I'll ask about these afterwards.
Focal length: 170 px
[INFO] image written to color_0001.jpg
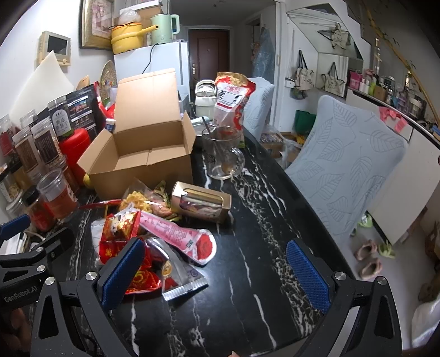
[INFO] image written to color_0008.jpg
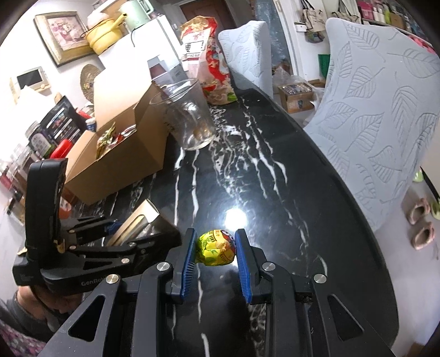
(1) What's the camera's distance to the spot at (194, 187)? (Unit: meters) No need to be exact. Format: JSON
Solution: {"estimate_m": 0.24}
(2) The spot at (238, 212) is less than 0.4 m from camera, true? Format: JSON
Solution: {"estimate": true}
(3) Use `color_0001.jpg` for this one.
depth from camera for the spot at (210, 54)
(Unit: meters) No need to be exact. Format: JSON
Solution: {"estimate_m": 3.10}
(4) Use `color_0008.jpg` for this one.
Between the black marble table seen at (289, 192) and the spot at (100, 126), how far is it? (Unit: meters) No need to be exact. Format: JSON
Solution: {"estimate_m": 0.54}
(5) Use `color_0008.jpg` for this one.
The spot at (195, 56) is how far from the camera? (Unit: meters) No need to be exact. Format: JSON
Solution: {"estimate_m": 0.33}
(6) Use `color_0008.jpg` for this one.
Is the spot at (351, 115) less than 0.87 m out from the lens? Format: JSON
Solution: {"estimate": true}
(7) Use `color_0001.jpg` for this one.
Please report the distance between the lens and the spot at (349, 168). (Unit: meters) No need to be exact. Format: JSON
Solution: {"estimate_m": 0.50}
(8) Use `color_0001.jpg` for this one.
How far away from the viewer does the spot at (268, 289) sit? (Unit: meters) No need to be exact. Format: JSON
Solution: {"estimate_m": 0.21}
